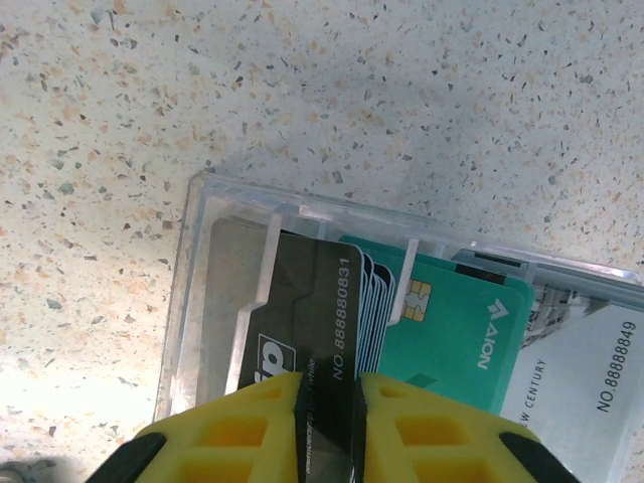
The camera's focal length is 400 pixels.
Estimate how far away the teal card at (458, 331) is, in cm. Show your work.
Actual size ≈ 3.1 cm
Edge pixels: (402, 314), (518, 349)
Apparent size = sqrt((518 - 402)^2 + (349 - 314)^2) = 121 px
Distance from the camera = focal length * actual size / apparent size = 400 * 3.1 / 121 = 10.2 cm
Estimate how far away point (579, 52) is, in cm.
16.3
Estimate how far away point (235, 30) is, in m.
0.12
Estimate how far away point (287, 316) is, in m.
0.09
